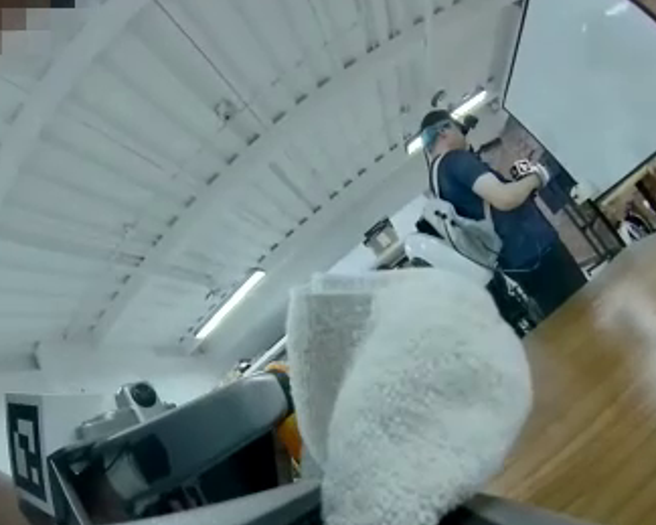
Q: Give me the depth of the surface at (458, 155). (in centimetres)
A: Roughly 122 centimetres from the viewpoint.
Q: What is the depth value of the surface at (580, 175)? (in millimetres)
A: Around 1514 millimetres.
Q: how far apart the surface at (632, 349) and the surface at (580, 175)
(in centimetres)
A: Somewhere around 189 centimetres.
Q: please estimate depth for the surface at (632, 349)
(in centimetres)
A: 21 centimetres, roughly.
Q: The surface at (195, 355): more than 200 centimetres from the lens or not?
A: yes
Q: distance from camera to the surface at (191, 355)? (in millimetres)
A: Looks like 4074 millimetres.
